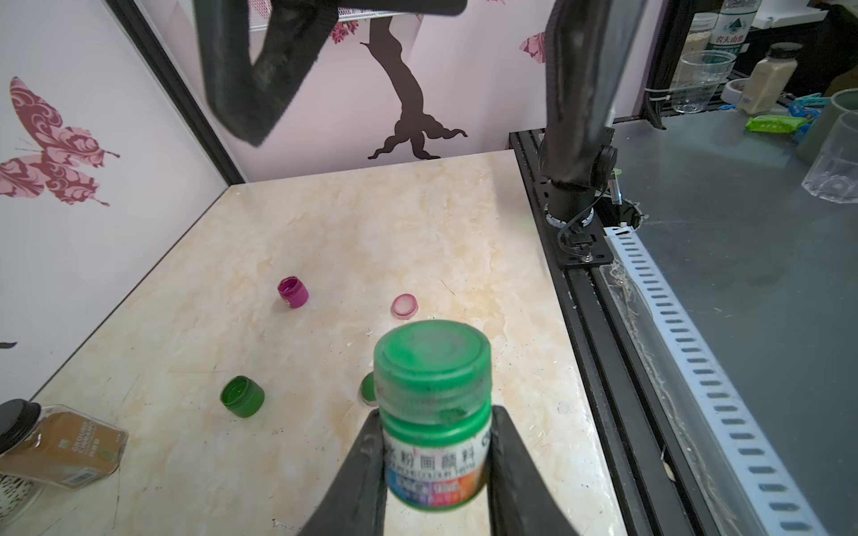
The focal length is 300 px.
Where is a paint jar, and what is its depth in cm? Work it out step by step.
Position in the image: (433, 356)
Edge pixels: (380, 415), (490, 415)
Span in the image = 490 − 380 = 110 px
True span ≈ 2.9 cm
Depth = focal length × true span ÷ span in the image = 300 × 2.9 ÷ 110 = 7.9 cm
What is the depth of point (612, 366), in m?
0.320
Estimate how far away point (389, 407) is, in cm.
7.8
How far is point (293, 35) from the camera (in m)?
0.096
